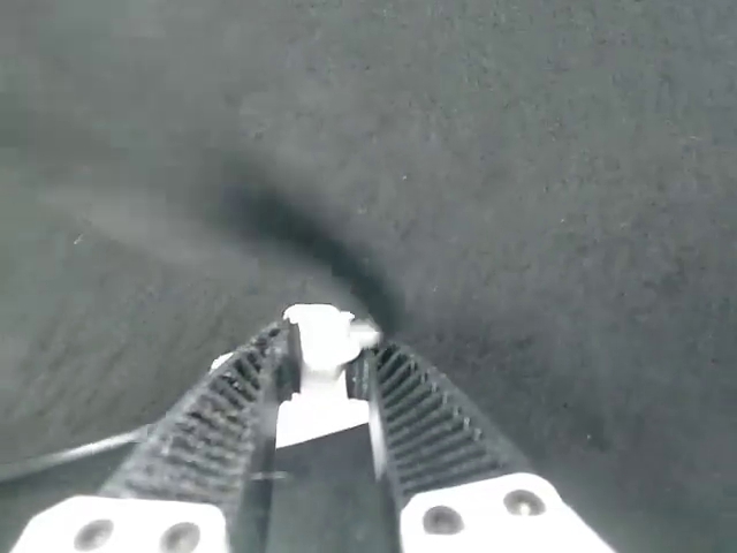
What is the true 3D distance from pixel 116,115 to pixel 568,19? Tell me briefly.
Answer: It's about 6.3 inches.
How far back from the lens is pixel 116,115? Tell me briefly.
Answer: 6.9 inches.
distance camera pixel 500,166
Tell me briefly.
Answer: 7.0 inches.
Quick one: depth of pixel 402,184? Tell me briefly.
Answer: The camera is 6.8 inches from pixel 402,184.
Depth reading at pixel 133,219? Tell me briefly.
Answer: It's 6.6 inches away.
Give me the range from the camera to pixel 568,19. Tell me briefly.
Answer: It's roughly 7.4 inches from the lens.
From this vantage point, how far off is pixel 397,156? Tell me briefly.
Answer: Depth: 6.9 inches.
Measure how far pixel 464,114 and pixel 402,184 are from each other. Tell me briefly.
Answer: About 1.3 inches, straight-line.
